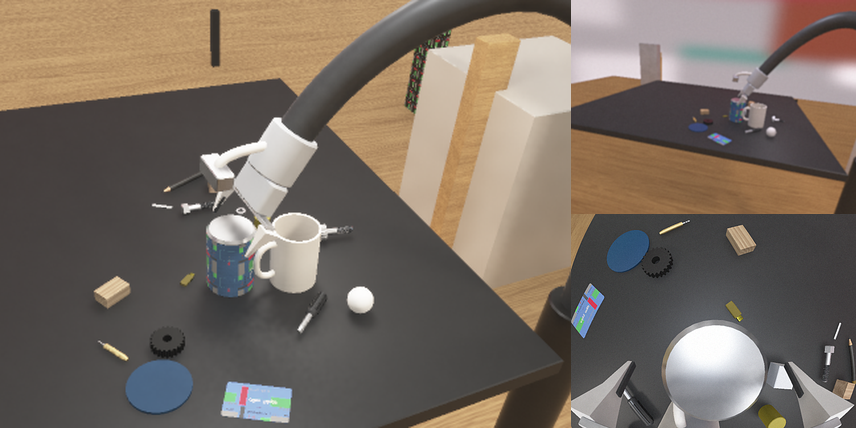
nearer the camera? the can located at (714, 370) or the block located at (778, 377)
The can.
please estimate depth for the gear located at (659, 267)
No need to be exact.
19 cm.
What's the z-distance of the screwdriver located at (638, 409) from the camera? No need to be exact.
17 cm.
Out of the cylinder located at (771, 417) and the spot at pixel (634, 221), which one is the farther away?
The spot at pixel (634, 221).
Estimate depth: the plug located at (734, 311). No need to be exact.
20 cm.
how far is it the screwdriver located at (638, 409) to the cylinder located at (771, 417)
No need to be exact.
19 cm.
Say the depth of the spot at pixel (818, 253). No need to be exact.
23 cm.
